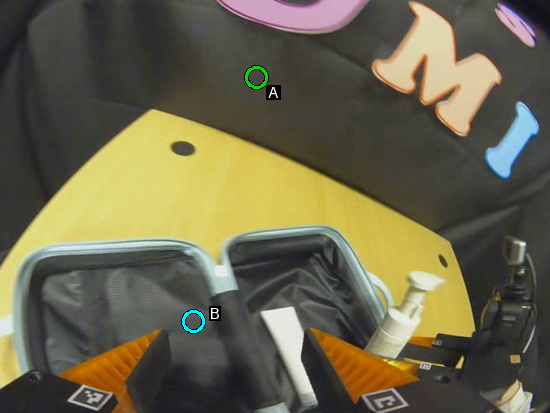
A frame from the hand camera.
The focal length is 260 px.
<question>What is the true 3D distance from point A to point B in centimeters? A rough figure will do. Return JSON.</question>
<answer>{"value_cm": 51}</answer>
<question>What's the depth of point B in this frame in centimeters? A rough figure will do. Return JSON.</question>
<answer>{"value_cm": 25}</answer>
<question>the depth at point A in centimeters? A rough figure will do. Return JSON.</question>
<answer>{"value_cm": 48}</answer>
